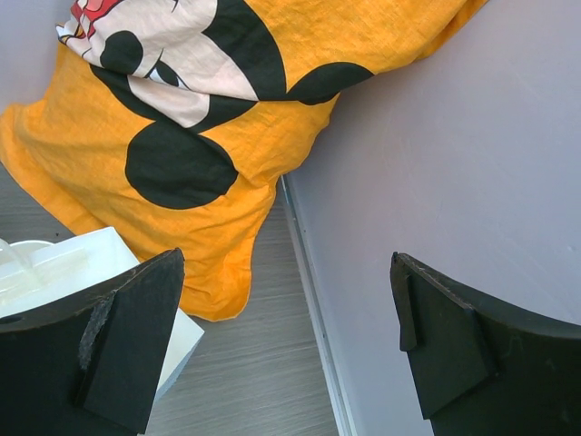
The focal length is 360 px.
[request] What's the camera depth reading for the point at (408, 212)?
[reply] 46.2 cm
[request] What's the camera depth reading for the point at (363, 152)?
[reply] 54.2 cm
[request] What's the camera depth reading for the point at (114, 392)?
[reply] 9.2 cm
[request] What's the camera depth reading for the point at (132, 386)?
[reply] 10.3 cm
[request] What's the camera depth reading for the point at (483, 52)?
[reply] 36.9 cm
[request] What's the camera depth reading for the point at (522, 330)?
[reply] 6.6 cm
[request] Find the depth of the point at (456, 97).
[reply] 39.8 cm
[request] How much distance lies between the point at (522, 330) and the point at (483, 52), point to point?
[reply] 39.3 cm
